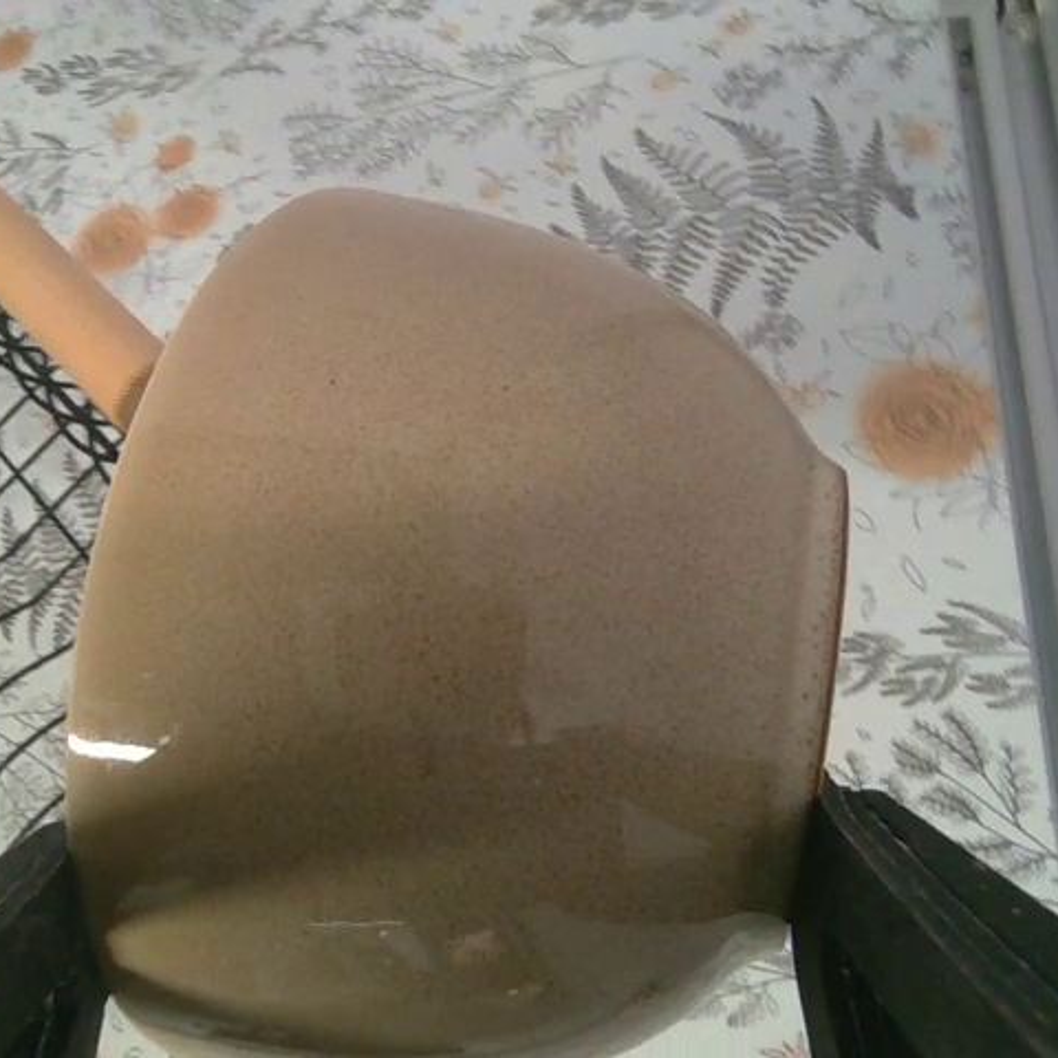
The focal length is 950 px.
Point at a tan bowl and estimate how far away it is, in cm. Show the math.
Pixel: (461, 618)
Edges: (88, 599), (830, 690)
Size in pixels = sqrt((830 - 88)^2 + (690 - 599)^2) = 748 px
Actual size: about 6.8 cm
Depth = focal length * actual size / size in pixels = 950 * 6.8 / 748 = 8.6 cm
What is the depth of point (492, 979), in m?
0.084
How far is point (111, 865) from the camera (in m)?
0.082
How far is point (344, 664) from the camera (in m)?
0.081
